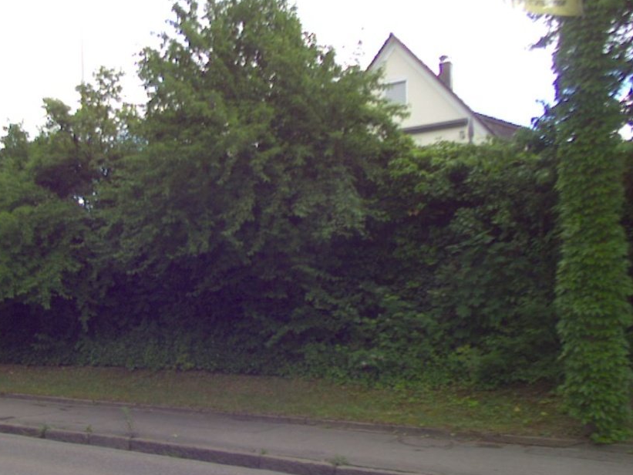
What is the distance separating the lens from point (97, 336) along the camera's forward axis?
637 inches

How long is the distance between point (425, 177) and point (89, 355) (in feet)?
26.0

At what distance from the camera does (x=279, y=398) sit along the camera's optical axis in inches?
497

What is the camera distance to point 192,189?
12.4 meters

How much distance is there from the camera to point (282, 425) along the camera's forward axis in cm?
1096

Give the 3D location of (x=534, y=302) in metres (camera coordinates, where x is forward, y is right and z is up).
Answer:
(11.52, 2.91, -0.90)

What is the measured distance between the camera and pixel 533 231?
492 inches

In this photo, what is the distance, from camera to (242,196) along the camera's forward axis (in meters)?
12.0

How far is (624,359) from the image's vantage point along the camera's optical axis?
9790mm

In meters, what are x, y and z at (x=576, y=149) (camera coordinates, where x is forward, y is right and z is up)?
(12.54, 3.65, 1.20)

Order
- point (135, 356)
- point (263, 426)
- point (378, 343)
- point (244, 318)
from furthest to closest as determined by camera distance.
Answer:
1. point (244, 318)
2. point (135, 356)
3. point (378, 343)
4. point (263, 426)

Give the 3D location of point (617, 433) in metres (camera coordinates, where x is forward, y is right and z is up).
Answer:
(9.77, 3.39, -2.23)

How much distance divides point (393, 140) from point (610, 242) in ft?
15.2

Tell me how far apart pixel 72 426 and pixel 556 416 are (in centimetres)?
647

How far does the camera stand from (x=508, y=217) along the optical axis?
12.6 m

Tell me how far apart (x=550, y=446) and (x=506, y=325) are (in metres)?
2.76

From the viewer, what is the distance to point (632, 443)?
9684mm

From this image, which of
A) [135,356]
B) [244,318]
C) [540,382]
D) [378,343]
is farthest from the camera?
[244,318]

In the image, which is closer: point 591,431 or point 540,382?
point 591,431

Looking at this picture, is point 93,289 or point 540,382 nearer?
point 540,382

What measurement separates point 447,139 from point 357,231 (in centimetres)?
214

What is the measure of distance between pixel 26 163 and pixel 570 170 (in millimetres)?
12040

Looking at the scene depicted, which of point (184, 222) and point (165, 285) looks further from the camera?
point (165, 285)
